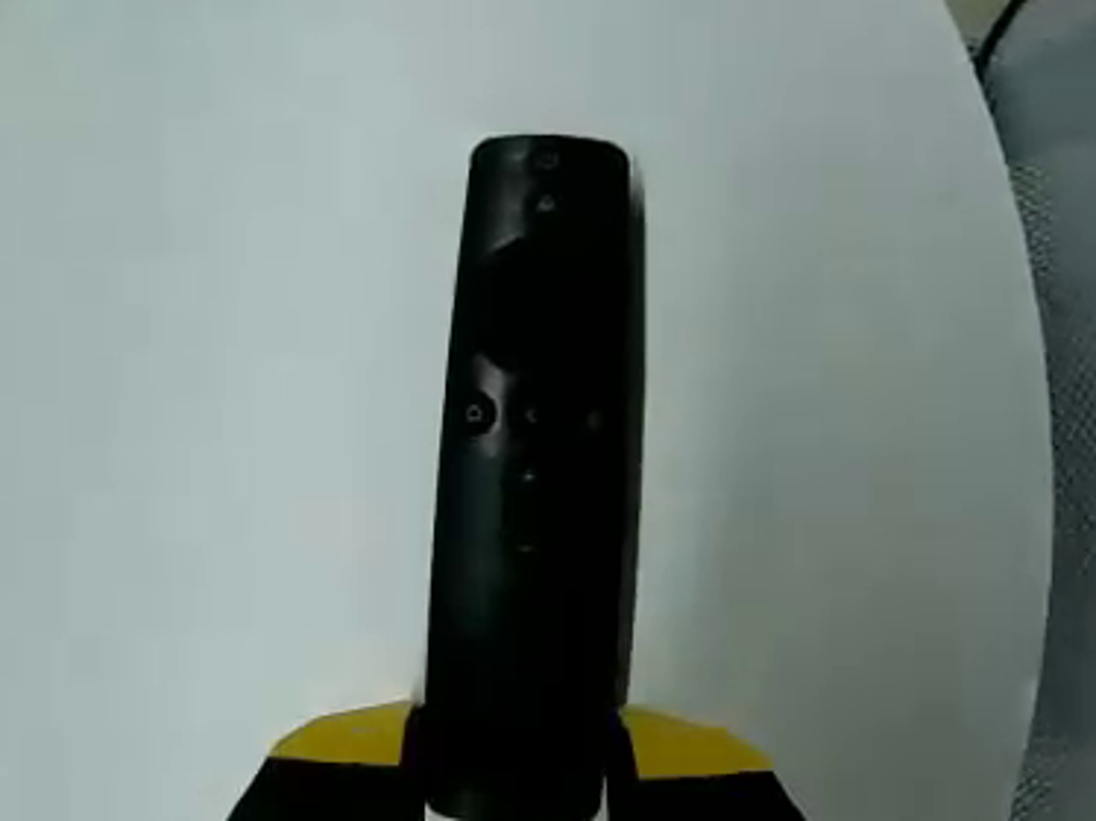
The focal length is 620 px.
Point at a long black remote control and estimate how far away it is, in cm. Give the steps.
Location: (534, 511)
Endpoints: (441, 473), (634, 489)
Size in the image = √((634 - 441)² + (489 - 473)²) = 194 px
Actual size ≈ 3.5 cm
Depth = focal length × actual size / size in the image = 620 × 3.5 / 194 = 11.2 cm
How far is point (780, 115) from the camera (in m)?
0.147
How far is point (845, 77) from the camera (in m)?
0.150
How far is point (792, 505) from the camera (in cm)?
12.5
